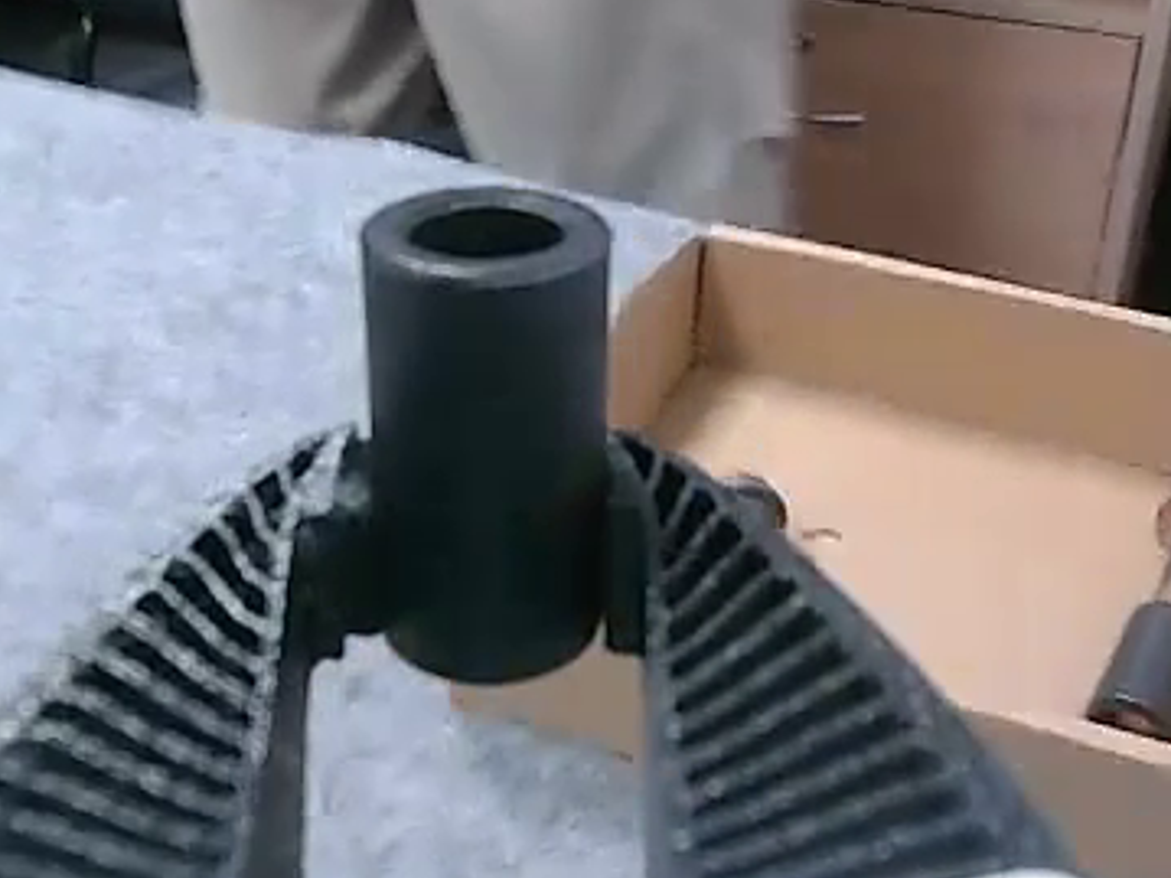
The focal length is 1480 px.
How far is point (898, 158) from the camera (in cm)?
129.1
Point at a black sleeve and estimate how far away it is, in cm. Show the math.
Location: (487, 429)
Edge pixels: (472, 187), (472, 683)
Span in the image = 683 - 187 = 496 px
True span ≈ 4.1 cm
Depth = focal length · true span / span in the image = 1480 · 4.1 / 496 = 12.2 cm
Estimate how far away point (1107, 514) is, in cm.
35.7
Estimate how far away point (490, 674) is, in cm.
12.4
